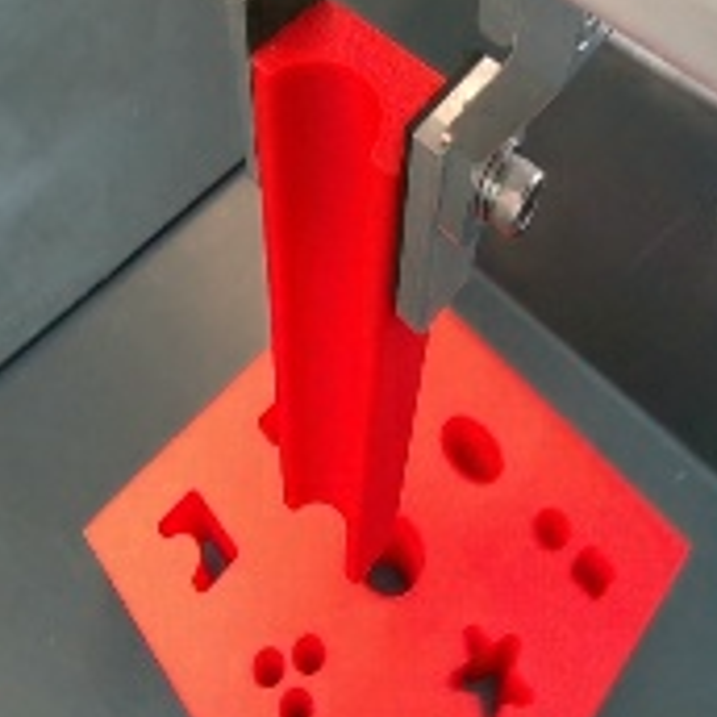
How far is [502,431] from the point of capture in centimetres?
38.0

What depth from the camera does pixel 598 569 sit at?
353 mm

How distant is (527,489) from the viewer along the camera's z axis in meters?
0.36

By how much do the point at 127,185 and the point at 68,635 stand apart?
10.00 inches

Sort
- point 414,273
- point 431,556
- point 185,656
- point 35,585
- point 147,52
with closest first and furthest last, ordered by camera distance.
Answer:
point 414,273, point 185,656, point 431,556, point 35,585, point 147,52

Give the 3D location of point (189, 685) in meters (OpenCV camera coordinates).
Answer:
(-0.082, 0.119, 0.311)

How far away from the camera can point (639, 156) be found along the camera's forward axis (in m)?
0.40

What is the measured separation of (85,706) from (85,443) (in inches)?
5.06

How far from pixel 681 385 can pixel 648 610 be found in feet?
0.43

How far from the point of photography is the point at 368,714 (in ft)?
1.01

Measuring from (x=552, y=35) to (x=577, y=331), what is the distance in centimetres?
38.3

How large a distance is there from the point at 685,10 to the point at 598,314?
0.40m

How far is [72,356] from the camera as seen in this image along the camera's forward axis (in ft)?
1.49

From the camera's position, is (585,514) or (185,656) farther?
(585,514)

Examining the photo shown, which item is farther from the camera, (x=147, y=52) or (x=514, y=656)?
(x=147, y=52)

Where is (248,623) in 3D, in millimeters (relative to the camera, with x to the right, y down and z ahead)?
(-56, 100, 326)

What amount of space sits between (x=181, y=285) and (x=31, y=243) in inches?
4.31

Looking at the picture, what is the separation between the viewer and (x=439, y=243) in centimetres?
11.7

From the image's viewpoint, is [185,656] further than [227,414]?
No

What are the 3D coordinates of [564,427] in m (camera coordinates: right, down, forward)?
(0.118, 0.030, 0.382)

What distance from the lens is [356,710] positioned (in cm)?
31.0

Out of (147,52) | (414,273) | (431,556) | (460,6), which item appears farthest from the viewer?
(147,52)

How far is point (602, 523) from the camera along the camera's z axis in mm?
357
